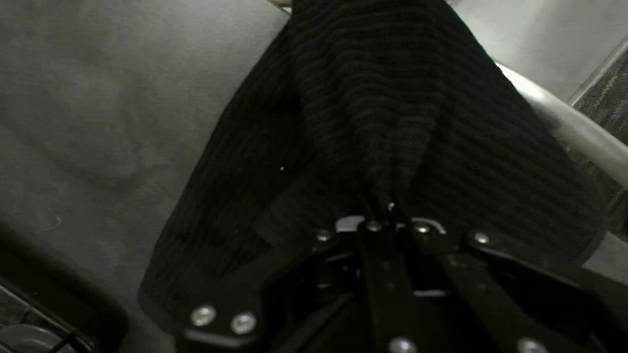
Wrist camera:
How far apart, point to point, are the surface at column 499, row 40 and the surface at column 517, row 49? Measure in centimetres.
Around 5.7 centimetres.
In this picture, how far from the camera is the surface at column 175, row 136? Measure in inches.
Around 10.0 inches.
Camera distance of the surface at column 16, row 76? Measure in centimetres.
Around 26.3 centimetres.
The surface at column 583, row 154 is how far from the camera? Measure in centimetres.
Around 30.1 centimetres.
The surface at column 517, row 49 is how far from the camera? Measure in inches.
Around 39.4 inches.
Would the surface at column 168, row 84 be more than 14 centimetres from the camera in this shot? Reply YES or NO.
YES.
